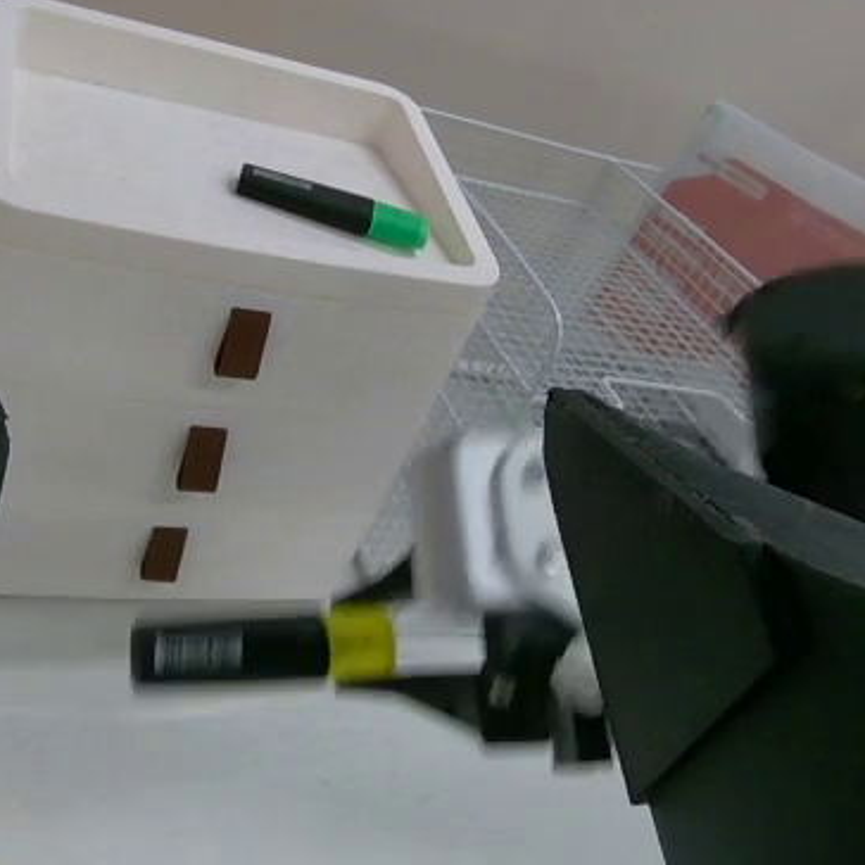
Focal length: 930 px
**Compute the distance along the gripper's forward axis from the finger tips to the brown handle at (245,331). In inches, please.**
7.5

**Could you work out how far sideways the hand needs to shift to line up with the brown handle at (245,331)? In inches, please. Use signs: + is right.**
-0.8

